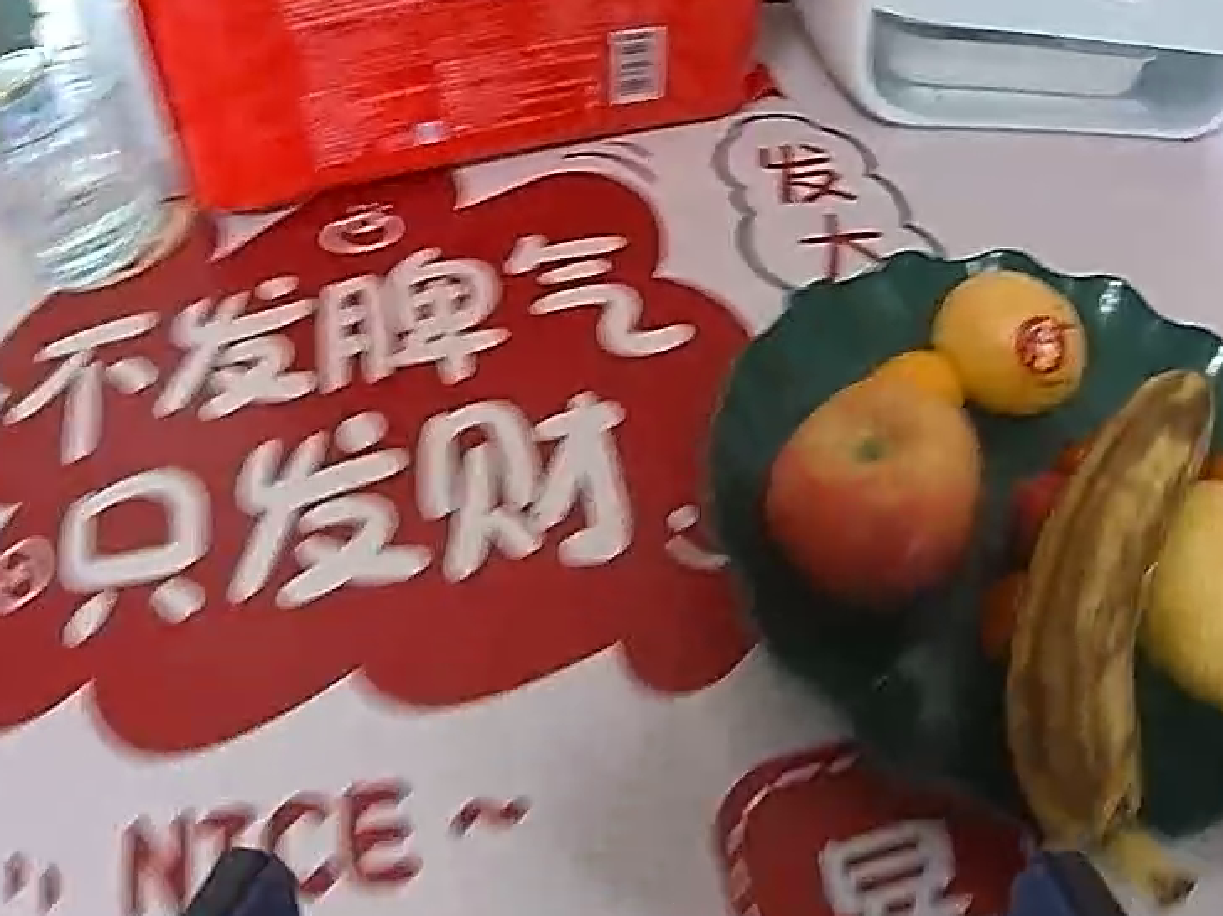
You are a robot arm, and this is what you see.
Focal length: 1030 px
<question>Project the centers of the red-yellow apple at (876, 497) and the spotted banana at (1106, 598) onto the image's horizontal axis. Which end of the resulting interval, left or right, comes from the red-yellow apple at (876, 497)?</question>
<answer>left</answer>
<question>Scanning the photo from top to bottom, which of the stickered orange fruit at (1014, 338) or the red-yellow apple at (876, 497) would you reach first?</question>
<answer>the stickered orange fruit</answer>
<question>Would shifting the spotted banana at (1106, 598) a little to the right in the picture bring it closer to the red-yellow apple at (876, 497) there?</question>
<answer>no</answer>
